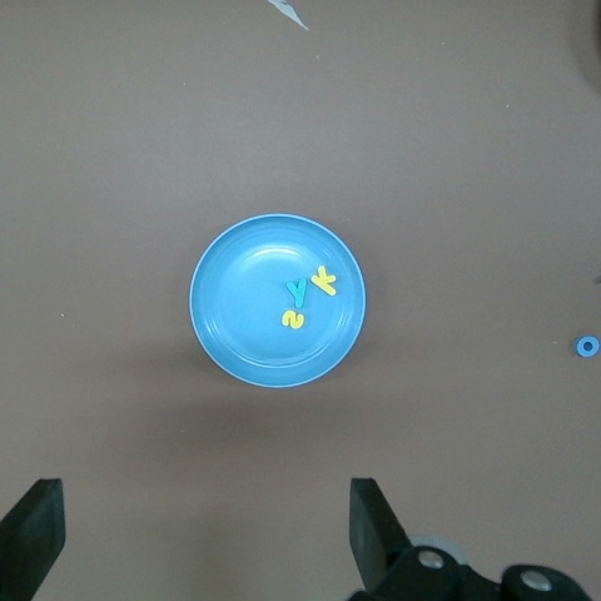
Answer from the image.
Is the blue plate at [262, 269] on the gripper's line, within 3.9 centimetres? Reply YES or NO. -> NO.
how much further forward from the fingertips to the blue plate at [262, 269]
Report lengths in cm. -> 40.3 centimetres.
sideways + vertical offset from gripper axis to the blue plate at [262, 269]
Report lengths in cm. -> 3.6 centimetres to the right, 6.9 centimetres up.
